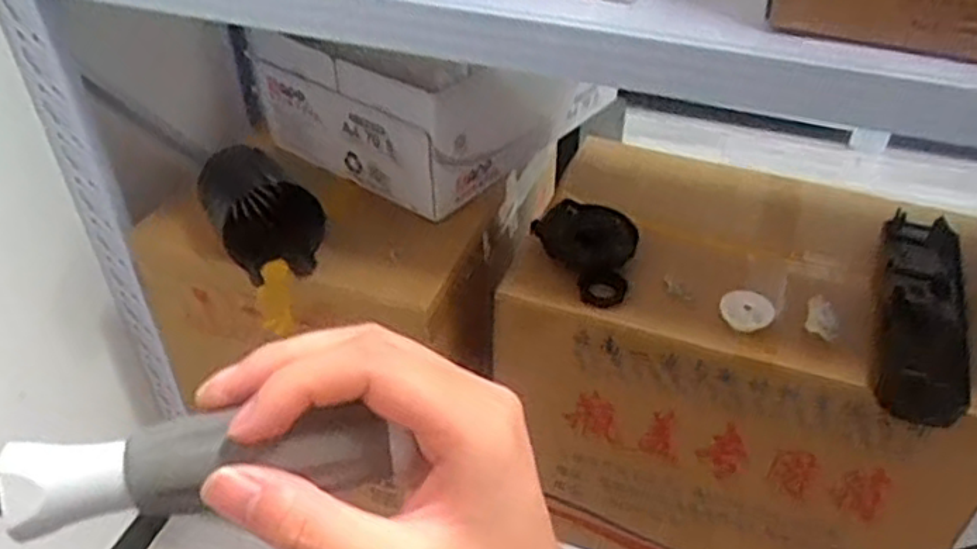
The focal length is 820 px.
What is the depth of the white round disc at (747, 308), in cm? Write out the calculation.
Edges: (719, 311), (777, 311)
Real size ~ 6.5 cm
Size in pixels = 777 - 719 = 58 px
Distance from the camera = focal length * real size / size in pixels = 820 * 6.5 / 58 = 91.9 cm
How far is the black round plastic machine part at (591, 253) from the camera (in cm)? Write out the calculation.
Edges: (550, 206), (623, 301)
Real size ~ 14.1 cm
Size in pixels = sqrt((623 - 550)**2 + (301 - 206)**2) = 120 px
Distance from the camera = focal length * real size / size in pixels = 820 * 14.1 / 120 = 96.3 cm
